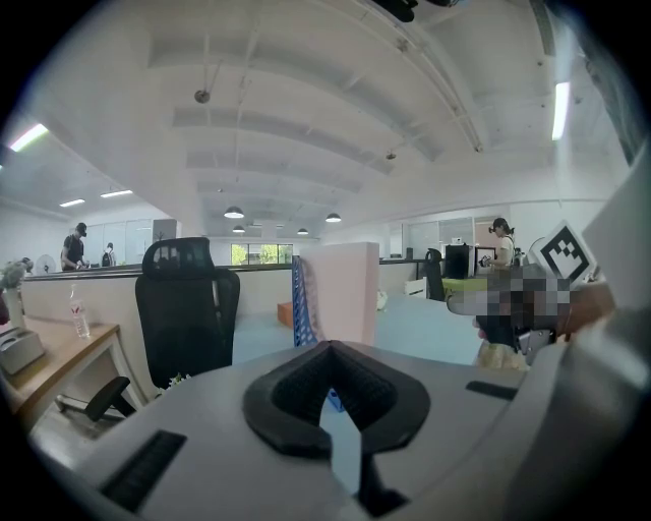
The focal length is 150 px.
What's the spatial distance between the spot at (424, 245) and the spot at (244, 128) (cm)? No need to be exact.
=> About 560 cm
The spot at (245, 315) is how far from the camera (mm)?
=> About 716 mm
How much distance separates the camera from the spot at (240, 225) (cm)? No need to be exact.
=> About 518 cm
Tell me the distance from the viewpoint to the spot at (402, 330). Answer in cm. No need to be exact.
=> About 59 cm
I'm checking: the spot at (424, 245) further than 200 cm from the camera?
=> Yes
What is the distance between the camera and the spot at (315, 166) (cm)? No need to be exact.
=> About 372 cm
